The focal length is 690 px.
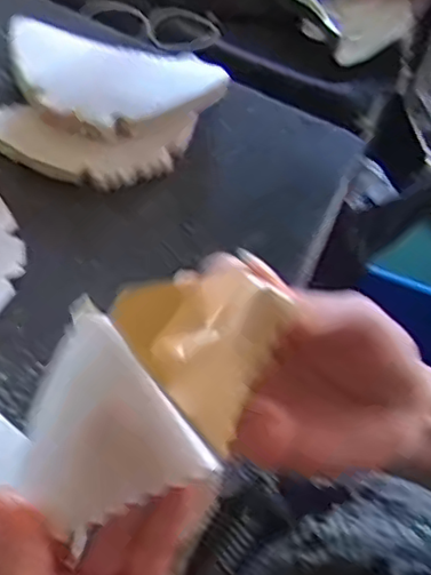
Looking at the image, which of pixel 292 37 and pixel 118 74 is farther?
pixel 292 37

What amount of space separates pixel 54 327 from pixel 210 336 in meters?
0.17

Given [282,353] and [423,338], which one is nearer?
[282,353]

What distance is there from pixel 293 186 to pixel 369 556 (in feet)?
0.80

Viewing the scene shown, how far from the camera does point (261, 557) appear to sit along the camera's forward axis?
0.46 m

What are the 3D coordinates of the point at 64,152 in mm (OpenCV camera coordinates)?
(-95, -85, 422)

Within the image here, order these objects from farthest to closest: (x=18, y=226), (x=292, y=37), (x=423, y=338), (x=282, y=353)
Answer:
(x=423, y=338)
(x=292, y=37)
(x=18, y=226)
(x=282, y=353)

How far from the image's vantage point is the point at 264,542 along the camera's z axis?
464 mm

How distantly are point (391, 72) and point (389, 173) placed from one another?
0.254 ft

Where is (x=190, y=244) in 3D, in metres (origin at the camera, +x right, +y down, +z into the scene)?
(-0.016, -0.027, 0.426)

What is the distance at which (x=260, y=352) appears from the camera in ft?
0.82

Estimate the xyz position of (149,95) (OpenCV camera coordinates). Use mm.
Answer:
(-43, -125, 437)

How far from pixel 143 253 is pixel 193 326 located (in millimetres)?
187

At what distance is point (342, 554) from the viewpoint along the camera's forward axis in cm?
45.6

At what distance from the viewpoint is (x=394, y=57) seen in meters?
0.53

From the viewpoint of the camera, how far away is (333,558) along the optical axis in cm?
45.5

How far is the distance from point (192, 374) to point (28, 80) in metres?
0.28

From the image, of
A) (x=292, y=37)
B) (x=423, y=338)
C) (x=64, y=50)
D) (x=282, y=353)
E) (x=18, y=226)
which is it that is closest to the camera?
(x=282, y=353)

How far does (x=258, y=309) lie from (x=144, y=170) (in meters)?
0.21

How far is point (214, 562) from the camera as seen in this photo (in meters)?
0.46

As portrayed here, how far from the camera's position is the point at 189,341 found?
0.23m

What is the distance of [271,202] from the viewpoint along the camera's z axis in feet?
1.50

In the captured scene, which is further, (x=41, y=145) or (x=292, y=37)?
(x=292, y=37)
